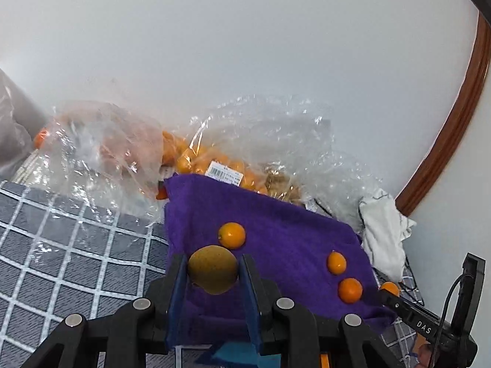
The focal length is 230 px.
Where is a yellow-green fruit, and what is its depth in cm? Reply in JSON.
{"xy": [212, 269], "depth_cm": 11.3}
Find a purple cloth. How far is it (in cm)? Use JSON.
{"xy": [290, 242], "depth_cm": 34.3}
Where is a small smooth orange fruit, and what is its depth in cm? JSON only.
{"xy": [350, 289], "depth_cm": 27.7}
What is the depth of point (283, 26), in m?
0.300
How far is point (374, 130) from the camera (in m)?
0.435
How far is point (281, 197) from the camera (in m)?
0.392
